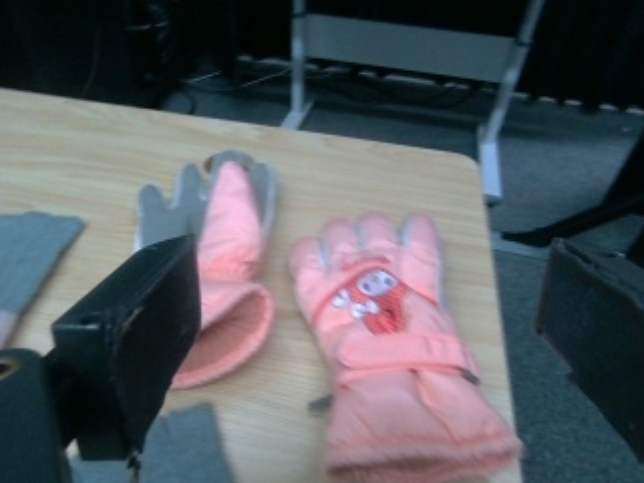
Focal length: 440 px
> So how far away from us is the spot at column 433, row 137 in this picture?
about 1681 millimeters
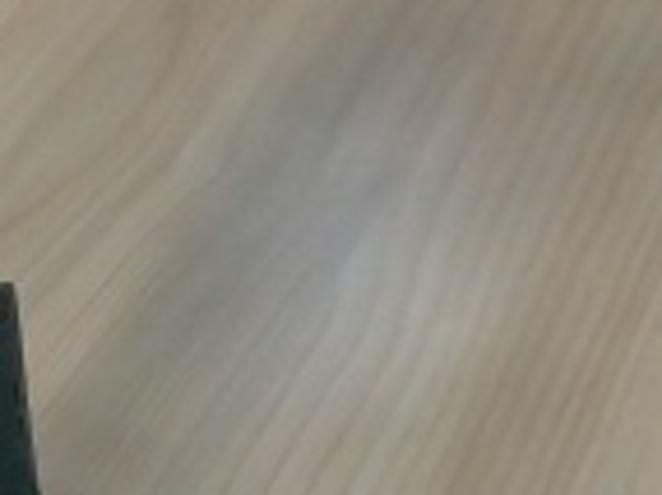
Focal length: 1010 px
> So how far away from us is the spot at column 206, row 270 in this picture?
about 275 millimeters
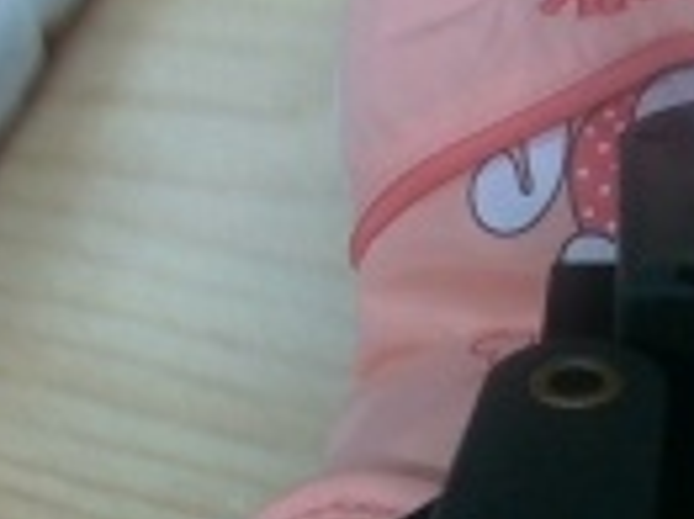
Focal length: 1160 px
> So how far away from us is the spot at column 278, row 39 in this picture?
about 222 millimeters
